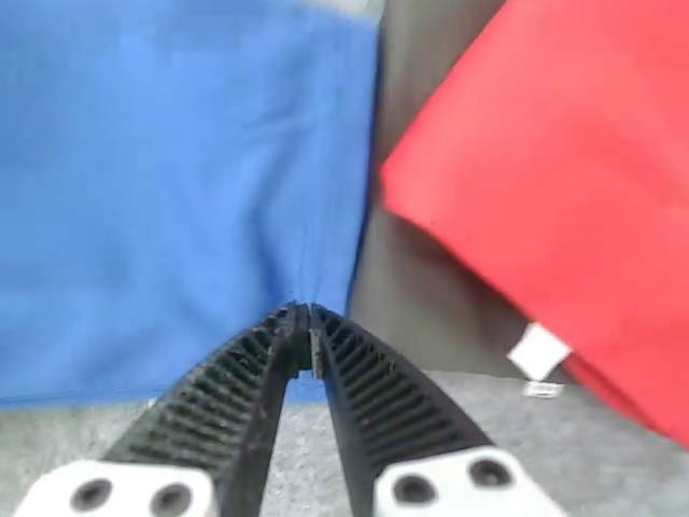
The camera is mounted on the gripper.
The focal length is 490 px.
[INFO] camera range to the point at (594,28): 163mm.
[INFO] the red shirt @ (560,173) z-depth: 158mm.
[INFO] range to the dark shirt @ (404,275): 173mm.
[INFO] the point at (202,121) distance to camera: 180mm.
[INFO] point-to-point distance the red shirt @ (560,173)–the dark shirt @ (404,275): 60mm.
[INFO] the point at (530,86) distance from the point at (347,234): 78mm.
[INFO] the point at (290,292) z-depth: 181mm.
